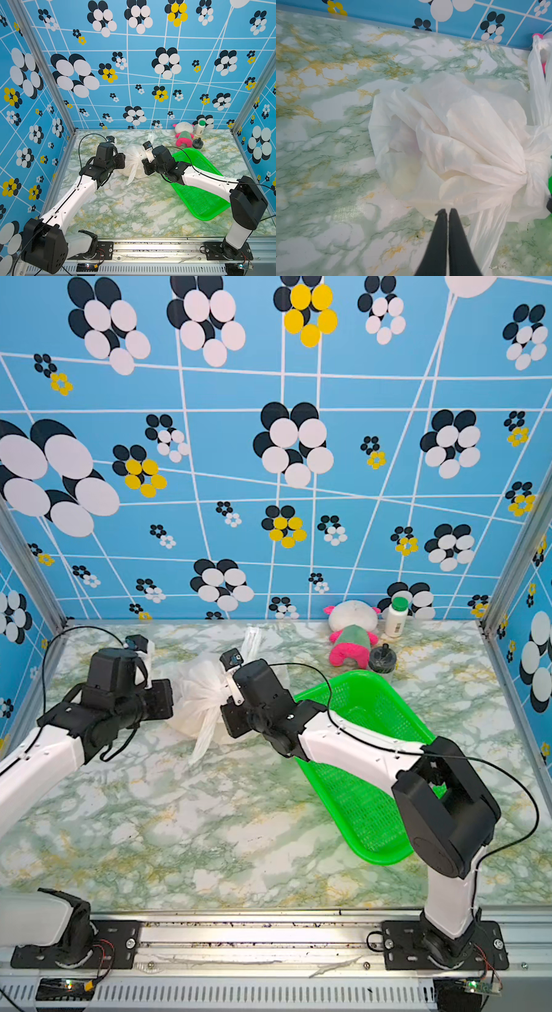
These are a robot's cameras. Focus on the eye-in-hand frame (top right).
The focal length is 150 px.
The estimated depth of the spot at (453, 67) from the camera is 34 cm.
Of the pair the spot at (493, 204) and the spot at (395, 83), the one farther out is the spot at (395, 83).
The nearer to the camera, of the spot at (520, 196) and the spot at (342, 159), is the spot at (520, 196).
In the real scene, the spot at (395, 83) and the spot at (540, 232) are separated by 38 cm, point to point.
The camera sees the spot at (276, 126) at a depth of 29 cm.
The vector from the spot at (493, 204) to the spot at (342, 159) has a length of 23 cm.
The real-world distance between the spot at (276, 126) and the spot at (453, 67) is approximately 33 cm.
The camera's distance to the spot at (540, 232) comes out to 25 cm.
